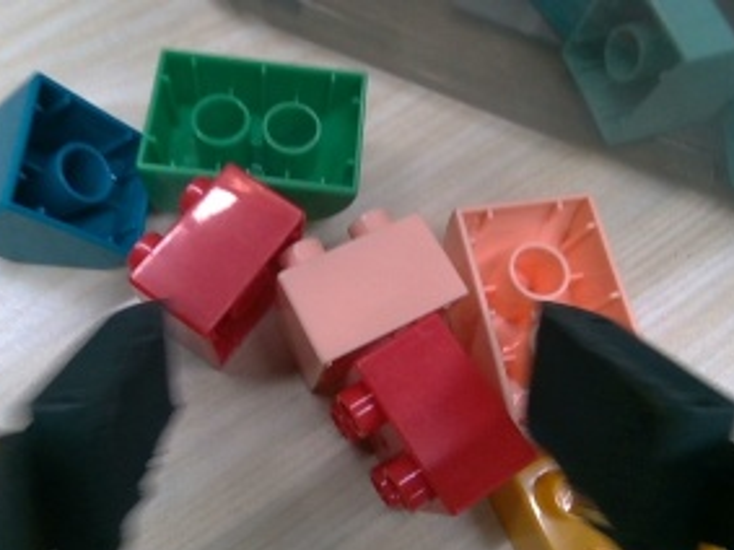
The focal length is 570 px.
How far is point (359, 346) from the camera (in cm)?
10.4
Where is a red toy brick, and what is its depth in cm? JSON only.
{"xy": [201, 265], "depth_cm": 10.8}
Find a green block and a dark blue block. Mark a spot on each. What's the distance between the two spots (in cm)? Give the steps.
Green block: pixel (263, 115), depth ≈ 13.7 cm
Dark blue block: pixel (53, 193), depth ≈ 12.1 cm
Offset in the image plane ≈ 4.9 cm
Depth offset = 13.7 − 12.1 = 1.6 cm
Distance = √(offset in the image plane² + depth offset²) = √(4.9² + 1.6²) = 5.2 cm
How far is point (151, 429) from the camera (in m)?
0.08
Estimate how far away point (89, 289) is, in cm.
13.7
